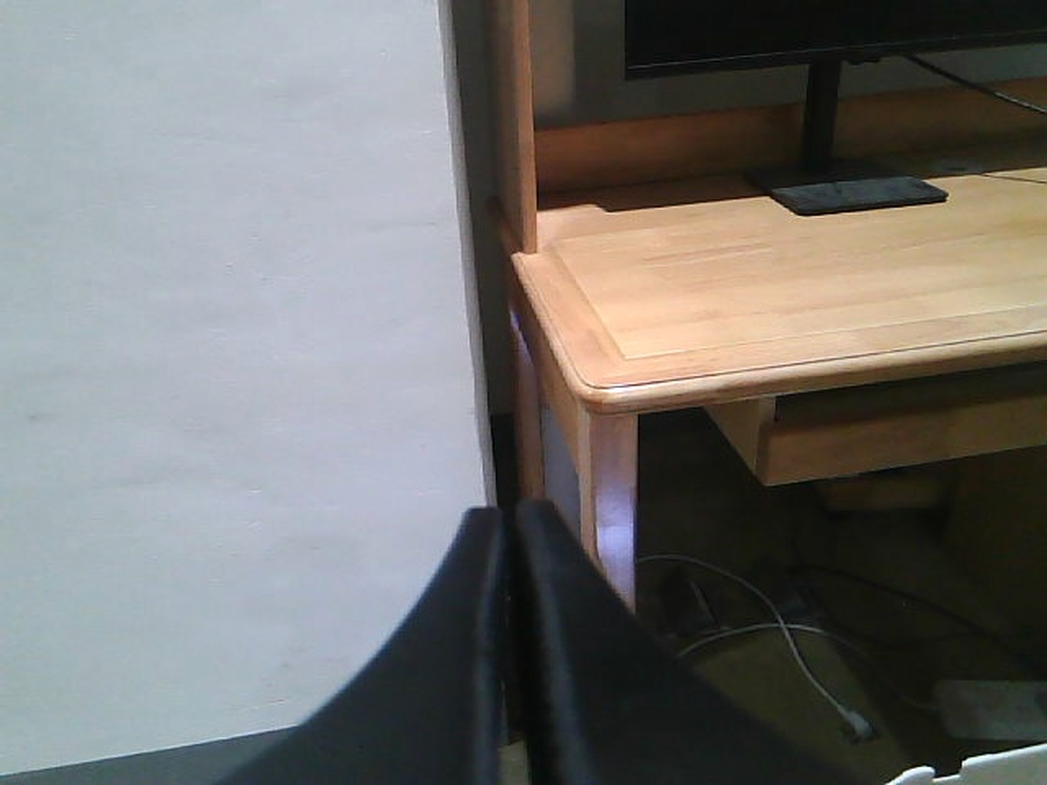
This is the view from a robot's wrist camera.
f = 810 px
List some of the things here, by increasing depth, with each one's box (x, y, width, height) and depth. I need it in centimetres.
1. black computer monitor: [625, 0, 422, 214]; 82.2 cm
2. white power cable: [636, 554, 239, 188]; 112.5 cm
3. white power strip: [934, 680, 113, 62]; 114.6 cm
4. black cable: [831, 618, 165, 35]; 126.3 cm

